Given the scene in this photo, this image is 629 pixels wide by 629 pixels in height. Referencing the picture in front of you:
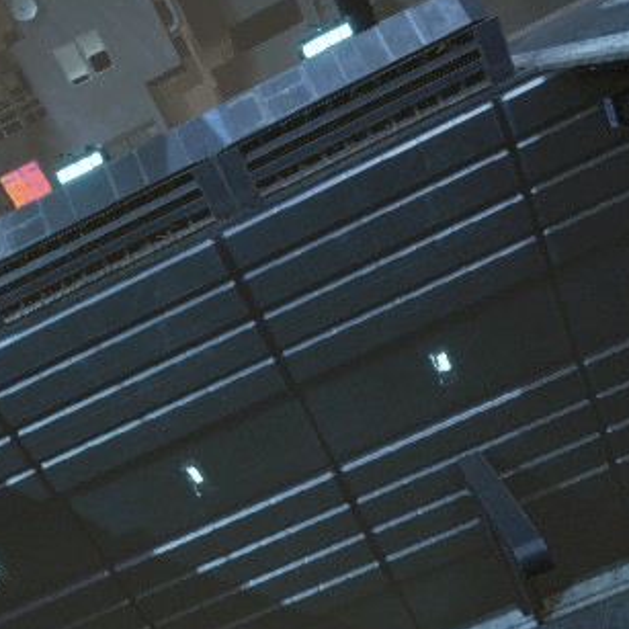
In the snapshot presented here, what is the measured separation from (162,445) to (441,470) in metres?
6.46

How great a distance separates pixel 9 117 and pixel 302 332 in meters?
17.3

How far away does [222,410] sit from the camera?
14.2m

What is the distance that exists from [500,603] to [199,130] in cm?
1378

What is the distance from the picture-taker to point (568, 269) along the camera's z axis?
14.4 metres

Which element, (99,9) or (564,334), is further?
(99,9)

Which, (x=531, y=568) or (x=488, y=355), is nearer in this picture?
(x=531, y=568)

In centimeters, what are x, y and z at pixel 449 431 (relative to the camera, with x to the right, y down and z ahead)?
(306, 273, 1495)

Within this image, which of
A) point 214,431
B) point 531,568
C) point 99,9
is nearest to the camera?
point 531,568

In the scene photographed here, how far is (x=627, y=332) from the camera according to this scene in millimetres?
15164

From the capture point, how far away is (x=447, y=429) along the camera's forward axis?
14931 mm

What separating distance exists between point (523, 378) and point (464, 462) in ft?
7.77

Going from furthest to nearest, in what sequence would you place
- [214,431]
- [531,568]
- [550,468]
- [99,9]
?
[99,9] → [550,468] → [214,431] → [531,568]

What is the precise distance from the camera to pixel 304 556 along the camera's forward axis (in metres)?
15.7

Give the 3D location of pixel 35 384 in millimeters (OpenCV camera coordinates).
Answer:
(-5940, 1527, 13594)

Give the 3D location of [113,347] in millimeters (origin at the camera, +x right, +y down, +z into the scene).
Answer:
(-4233, 739, 13560)

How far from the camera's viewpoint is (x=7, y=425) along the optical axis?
1398 cm

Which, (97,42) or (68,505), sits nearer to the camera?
(68,505)

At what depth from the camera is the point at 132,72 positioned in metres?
23.8

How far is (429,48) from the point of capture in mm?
13170

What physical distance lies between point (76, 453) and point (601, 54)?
1258 cm

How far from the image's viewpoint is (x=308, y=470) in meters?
15.1

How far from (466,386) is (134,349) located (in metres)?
7.38
